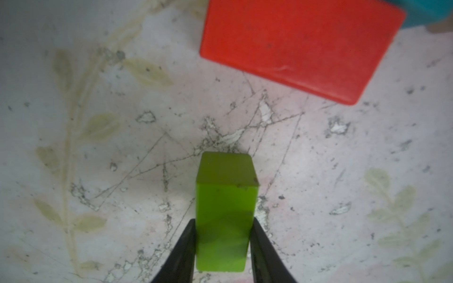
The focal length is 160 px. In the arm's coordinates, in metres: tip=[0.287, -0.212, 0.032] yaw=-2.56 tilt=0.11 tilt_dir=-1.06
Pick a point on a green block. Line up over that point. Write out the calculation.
Green block: pixel (225, 191)
Spot straight below the gripper: (223, 228)
Error right in the picture ≈ 0.000 m
Error up in the picture ≈ 0.033 m
Picture right, in the arm's axes = (cos(yaw), sin(yaw)) = (cos(-2.56), sin(-2.56)) = (-0.836, -0.549)
Picture up, in the arm's axes = (-sin(yaw), cos(yaw)) = (0.549, -0.836)
Move = error right × picture right + error up × picture up = 0.000 × (-0.836, -0.549) + 0.033 × (0.549, -0.836) = (0.018, -0.028) m
New position = tip + move = (0.287, -0.212) + (0.018, -0.028) = (0.305, -0.240) m
Distance to move = √(0.018² + (-0.028)²) = 0.033 m
Lined up to begin with (within 0.02 m)? 0.033 ≥ 0.02, so no
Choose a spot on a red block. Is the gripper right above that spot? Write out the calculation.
Red block: pixel (299, 49)
Spot straight below the gripper: (223, 228)
Error right in the picture ≈ 0.024 m
Error up in the picture ≈ 0.089 m
Picture right, in the arm's axes = (cos(yaw), sin(yaw)) = (cos(-2.56), sin(-2.56)) = (-0.836, -0.549)
Picture up, in the arm's axes = (-sin(yaw), cos(yaw)) = (0.549, -0.836)
Move = error right × picture right + error up × picture up = 0.024 × (-0.836, -0.549) + 0.089 × (0.549, -0.836) = (0.029, -0.088) m
New position = tip + move = (0.287, -0.212) + (0.029, -0.088) = (0.316, -0.300) m
Distance to move = √(0.029² + (-0.088)²) = 0.093 m
Lined up (within 0.02 m)? 0.093 ≥ 0.02, so no
